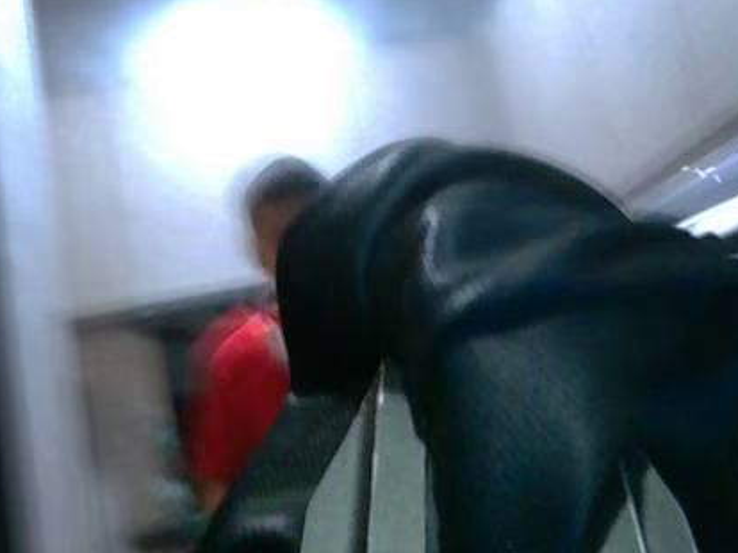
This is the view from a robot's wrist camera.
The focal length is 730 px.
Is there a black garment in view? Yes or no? Yes
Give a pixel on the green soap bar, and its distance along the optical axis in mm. I don't see a green soap bar.
